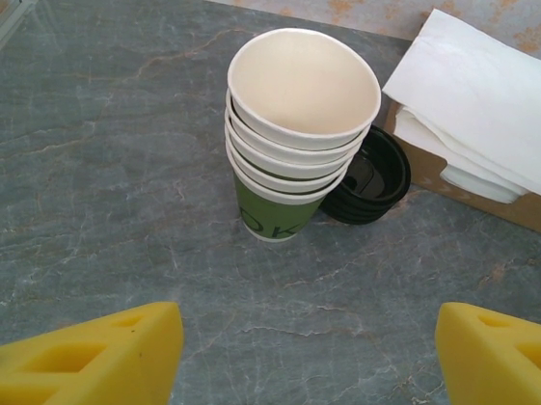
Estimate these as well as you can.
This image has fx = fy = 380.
Input: If you cut the photo in half but wanted to keep the bare black lids, which half would you keep, left or right?
Output: right
Input: From the camera's perspective, if the gripper moves sideways to knock the bare black lids aside, is the gripper side closest to the bare black lids its right or left?
Output: right
